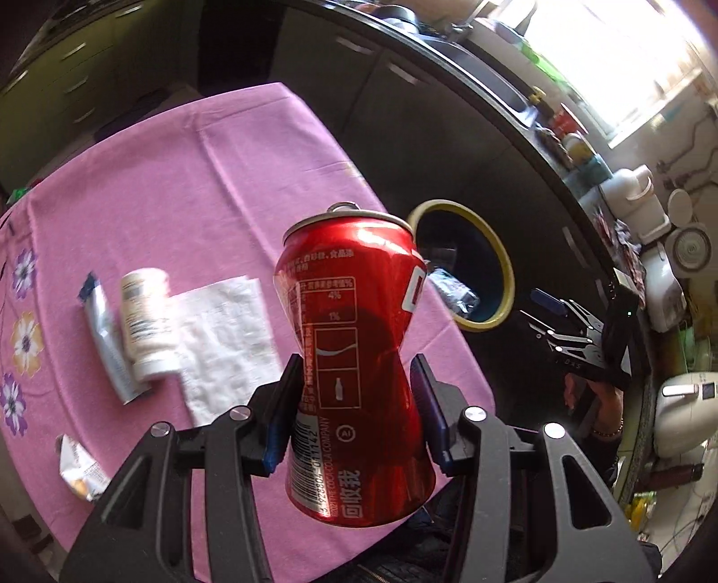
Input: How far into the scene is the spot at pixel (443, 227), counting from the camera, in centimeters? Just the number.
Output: 49.1
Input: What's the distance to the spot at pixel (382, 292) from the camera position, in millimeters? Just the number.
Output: 90
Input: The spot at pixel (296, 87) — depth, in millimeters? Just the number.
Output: 731
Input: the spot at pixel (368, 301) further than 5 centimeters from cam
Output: yes
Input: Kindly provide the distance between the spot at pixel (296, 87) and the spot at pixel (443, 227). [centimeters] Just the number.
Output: 72.7
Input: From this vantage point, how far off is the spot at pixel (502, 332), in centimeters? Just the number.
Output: 93.2
